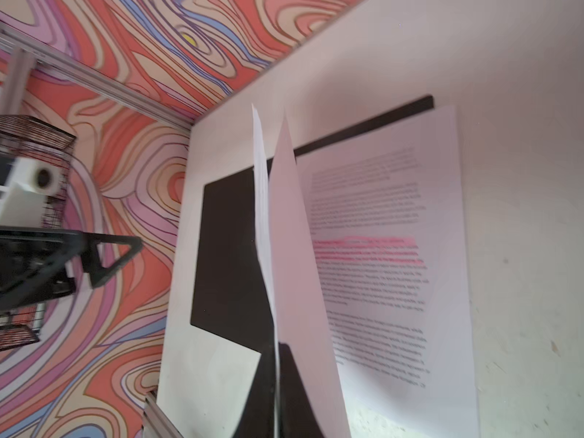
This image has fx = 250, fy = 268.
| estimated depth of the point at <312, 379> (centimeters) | 11.2 |
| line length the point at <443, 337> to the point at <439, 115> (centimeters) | 21.2 |
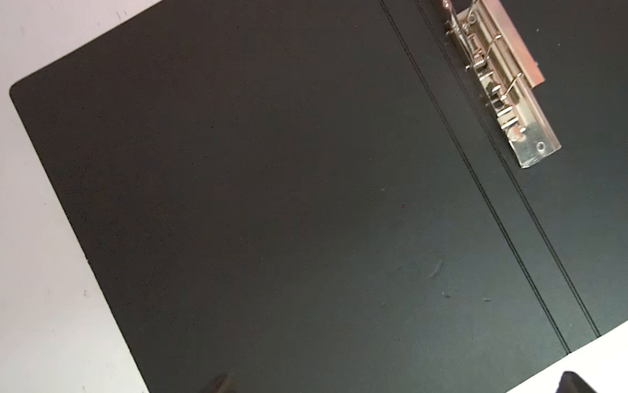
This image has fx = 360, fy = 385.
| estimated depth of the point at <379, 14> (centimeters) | 23.0 |
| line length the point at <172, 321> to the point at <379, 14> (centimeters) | 22.4 |
